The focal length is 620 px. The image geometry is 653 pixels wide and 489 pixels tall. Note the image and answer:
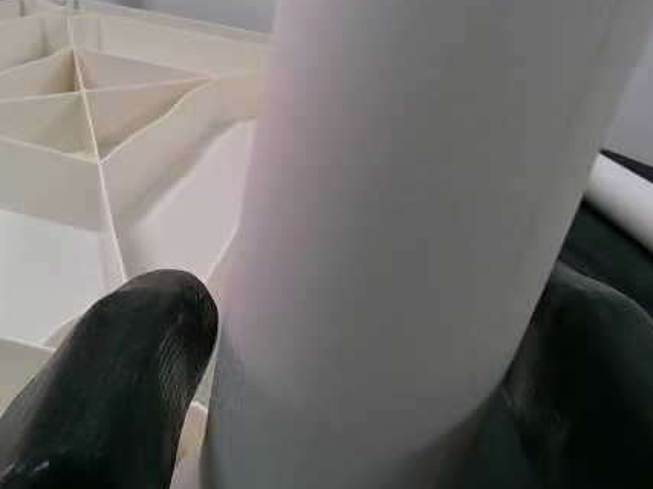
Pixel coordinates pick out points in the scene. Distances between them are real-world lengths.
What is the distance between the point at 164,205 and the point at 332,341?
235 mm

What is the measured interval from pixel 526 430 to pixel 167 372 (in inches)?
1.73

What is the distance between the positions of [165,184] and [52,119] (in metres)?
0.075

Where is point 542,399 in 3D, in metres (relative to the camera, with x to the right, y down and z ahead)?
(0.025, 0.018, 0.074)

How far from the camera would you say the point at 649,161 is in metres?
0.489

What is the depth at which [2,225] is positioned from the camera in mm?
259

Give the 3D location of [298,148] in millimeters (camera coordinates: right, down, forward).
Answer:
(-3, -10, 65)

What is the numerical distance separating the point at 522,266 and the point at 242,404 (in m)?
0.038

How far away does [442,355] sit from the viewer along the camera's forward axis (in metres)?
0.068

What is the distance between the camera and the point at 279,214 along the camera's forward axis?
0.224 ft

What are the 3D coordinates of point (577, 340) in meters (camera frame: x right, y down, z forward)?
(0.028, 0.011, 0.070)

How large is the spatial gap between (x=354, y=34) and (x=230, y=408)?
4.8 cm

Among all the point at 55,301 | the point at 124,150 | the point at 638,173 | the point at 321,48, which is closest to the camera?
the point at 321,48

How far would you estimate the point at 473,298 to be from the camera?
2.56 inches

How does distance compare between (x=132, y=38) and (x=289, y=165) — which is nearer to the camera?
(x=289, y=165)

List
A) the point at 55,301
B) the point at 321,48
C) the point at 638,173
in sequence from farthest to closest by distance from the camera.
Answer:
the point at 638,173 > the point at 55,301 > the point at 321,48

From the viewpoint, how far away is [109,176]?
26.9 centimetres

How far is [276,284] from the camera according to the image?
70 millimetres

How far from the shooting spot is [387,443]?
2.82 inches

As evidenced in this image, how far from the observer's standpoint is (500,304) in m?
0.067

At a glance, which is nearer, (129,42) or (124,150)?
(124,150)

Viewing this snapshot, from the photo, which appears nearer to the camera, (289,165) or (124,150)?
(289,165)
